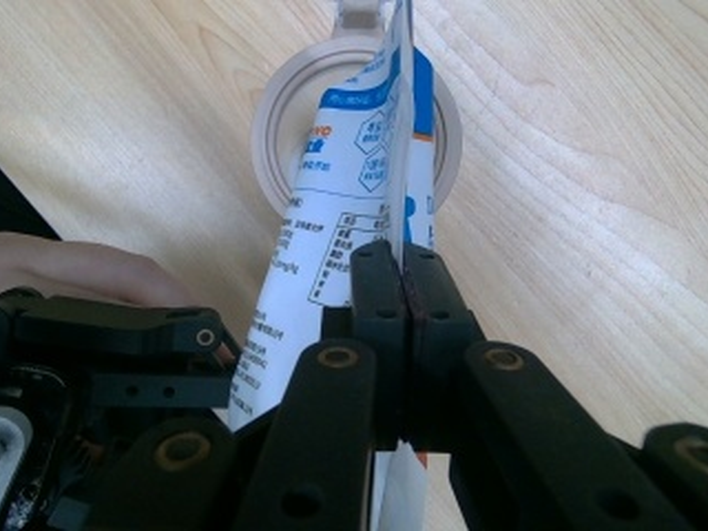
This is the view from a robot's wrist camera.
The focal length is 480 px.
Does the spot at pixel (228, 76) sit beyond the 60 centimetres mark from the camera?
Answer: No.
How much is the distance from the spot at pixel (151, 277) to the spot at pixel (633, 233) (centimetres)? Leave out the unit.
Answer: 25.2
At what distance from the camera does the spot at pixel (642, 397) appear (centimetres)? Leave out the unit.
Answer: 27.5
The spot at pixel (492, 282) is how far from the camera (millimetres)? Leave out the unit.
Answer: 273
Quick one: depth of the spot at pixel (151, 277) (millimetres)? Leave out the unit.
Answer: 174
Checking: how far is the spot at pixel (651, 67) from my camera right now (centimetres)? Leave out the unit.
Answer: 26.8
